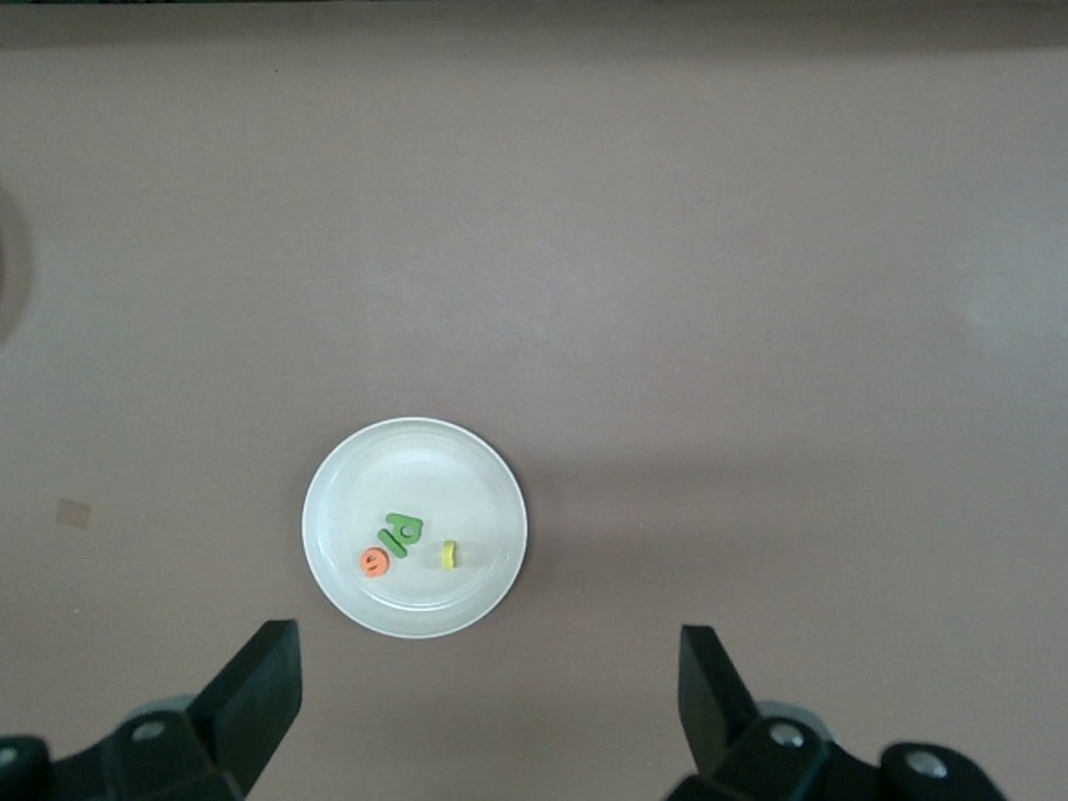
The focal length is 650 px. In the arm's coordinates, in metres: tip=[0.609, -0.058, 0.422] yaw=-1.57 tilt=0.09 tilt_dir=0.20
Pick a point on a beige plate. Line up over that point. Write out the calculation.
Beige plate: at (419, 459)
Where the gripper would land: (530, 455)
Error right in the picture ≈ -0.100 m
Error up in the picture ≈ -0.003 m
Picture right, in the arm's axes = (cos(yaw), sin(yaw)) = (cos(-1.57), sin(-1.57)) = (0.001, -1.000)
Picture up, in the arm's axes = (-sin(yaw), cos(yaw)) = (1.000, 0.001)
Move = error right × picture right + error up × picture up = -0.100 × (0.001, -1.000) + (-0.003) × (1.000, 0.001) = (-0.003, 0.100) m
Target = tip + move = (0.609, -0.058) + (-0.003, 0.100) = (0.606, 0.042) m
Length of the move = √((-0.003)² + 0.100²) = 0.100 m
Lined up before moving (within 0.02 m)? 0.100 ≥ 0.02, so no
